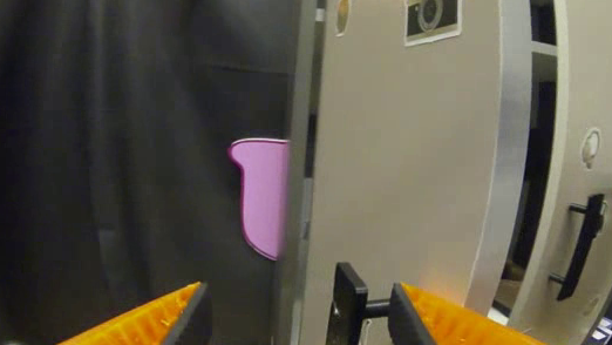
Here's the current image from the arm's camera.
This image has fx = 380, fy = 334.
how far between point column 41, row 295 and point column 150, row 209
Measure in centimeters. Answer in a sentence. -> Going straight from point column 41, row 295 to point column 150, row 209 covers 29.5 cm.
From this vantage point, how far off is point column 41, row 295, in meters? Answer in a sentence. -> Relative to the camera, point column 41, row 295 sits at a depth of 0.501 m.
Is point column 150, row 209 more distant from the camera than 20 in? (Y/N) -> Y
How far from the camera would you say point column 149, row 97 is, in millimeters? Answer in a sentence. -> From the lens, point column 149, row 97 is about 629 mm away.
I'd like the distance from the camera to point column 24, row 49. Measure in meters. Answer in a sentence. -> Point column 24, row 49 has a depth from the camera of 0.419 m.
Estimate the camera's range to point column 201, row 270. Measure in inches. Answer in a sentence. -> In camera coordinates, point column 201, row 270 has a depth of 29.1 in.
